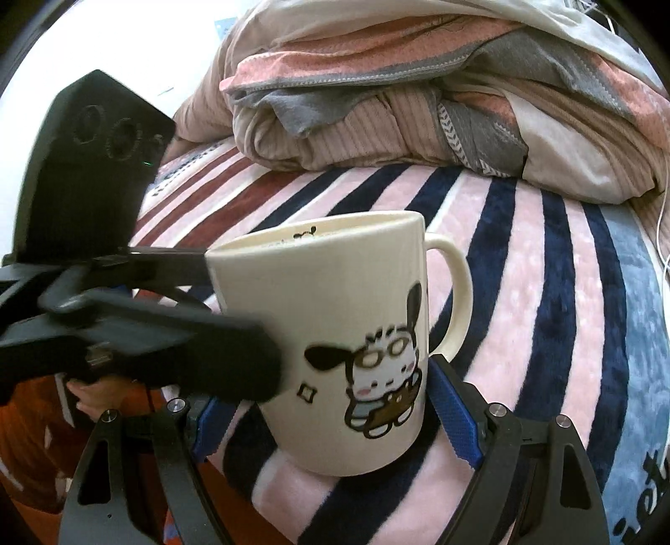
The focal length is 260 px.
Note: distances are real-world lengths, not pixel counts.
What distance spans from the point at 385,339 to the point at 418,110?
0.984 feet

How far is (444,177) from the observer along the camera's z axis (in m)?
0.266

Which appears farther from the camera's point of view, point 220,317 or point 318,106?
point 318,106

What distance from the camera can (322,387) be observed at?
73 millimetres

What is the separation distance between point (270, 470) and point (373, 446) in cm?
7.3

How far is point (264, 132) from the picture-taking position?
0.975 ft

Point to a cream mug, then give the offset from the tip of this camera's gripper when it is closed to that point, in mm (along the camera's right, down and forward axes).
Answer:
[335,336], offset (-1, -23, -62)

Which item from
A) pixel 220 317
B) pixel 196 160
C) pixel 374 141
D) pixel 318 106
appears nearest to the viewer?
pixel 220 317

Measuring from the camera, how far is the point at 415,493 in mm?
91

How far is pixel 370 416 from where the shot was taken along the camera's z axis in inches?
3.12

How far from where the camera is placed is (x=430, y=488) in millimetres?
91

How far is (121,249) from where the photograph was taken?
10.4cm

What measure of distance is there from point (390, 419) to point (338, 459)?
0.093ft

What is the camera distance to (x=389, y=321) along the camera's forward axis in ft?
0.234

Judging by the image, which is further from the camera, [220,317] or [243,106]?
[243,106]

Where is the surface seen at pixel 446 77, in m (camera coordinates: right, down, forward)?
(0.144, -0.269, 0.229)

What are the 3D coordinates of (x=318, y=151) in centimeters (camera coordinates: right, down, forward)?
(-2.1, -17.6, 30.7)

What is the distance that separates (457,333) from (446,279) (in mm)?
62
